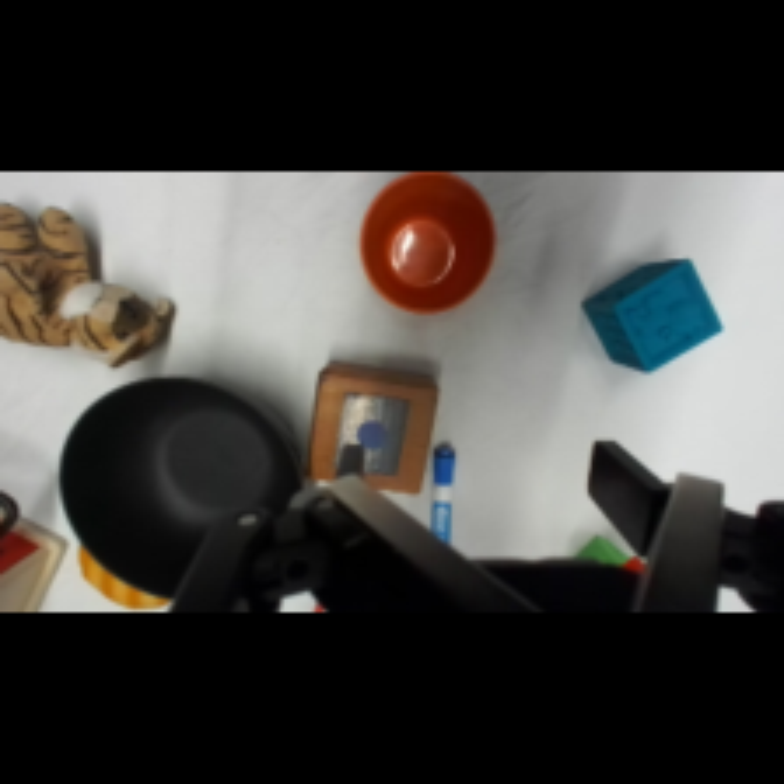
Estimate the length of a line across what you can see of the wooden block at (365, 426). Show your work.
True span ≈ 8.3 cm
Opposite edges: (316, 419), (427, 436)
Span in pixels = sqrt((427 - 316)^2 + (436 - 419)^2) = 112 px
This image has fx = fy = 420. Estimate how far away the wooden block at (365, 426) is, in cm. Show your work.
Distance = focal length * true span / span in pixels = 420 * 8.3 / 112 = 31.1 cm
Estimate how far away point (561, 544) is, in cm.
37.4
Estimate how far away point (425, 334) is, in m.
0.34
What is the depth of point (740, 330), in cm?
33.3
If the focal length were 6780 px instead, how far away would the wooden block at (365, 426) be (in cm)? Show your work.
Distance = focal length * true span / span in pixels = 6780 * 8.3 / 112 = 502.4 cm
